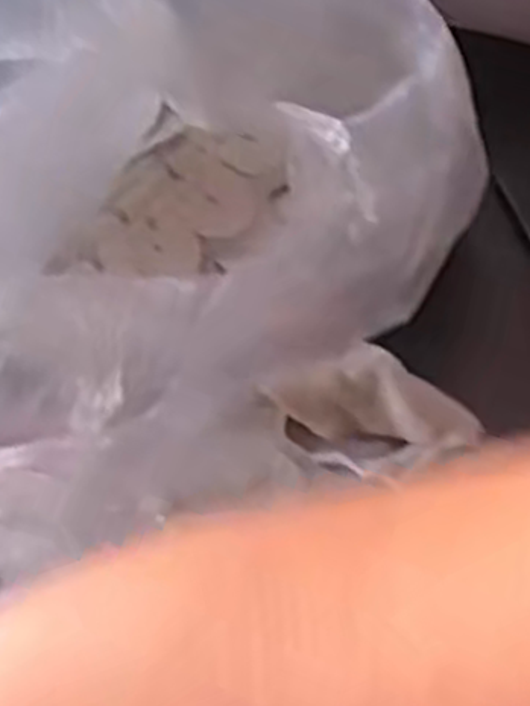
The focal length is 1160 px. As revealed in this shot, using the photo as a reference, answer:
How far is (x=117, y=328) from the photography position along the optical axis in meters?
0.541

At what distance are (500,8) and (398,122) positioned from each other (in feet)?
0.861

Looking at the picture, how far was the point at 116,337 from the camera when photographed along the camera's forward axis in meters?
0.540

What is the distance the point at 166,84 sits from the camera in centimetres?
59.3

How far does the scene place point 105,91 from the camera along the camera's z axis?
1.870 ft

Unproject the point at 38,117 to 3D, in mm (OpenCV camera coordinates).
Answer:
(-105, -110, 549)

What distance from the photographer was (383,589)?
5.22 inches

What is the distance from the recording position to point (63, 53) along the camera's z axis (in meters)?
0.556

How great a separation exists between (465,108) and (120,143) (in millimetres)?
172

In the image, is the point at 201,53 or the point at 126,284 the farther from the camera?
the point at 201,53

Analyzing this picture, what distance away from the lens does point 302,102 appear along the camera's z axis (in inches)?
21.24

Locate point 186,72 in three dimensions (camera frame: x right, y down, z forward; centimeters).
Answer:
(-4.1, -14.6, 60.1)

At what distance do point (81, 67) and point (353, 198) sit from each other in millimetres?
148

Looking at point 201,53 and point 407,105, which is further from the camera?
point 201,53

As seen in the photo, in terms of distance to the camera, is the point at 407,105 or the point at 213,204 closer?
the point at 407,105

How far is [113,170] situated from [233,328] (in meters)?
0.120

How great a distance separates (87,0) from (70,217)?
0.343ft

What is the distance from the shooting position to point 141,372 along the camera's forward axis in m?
0.531

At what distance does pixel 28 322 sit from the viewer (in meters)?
0.558

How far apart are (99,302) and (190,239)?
0.204ft

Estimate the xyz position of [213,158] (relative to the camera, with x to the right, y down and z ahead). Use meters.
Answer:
(-0.026, -0.098, 0.585)
